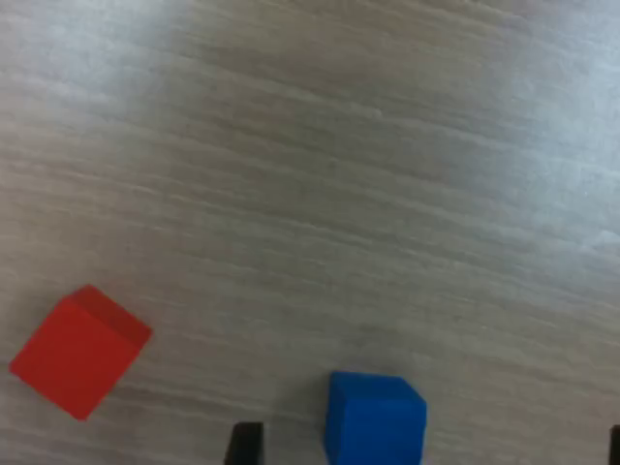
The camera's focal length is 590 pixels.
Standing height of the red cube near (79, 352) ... 0.026 m
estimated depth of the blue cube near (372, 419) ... 0.174 m
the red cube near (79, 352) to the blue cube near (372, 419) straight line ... 0.085 m
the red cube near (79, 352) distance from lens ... 0.162 m
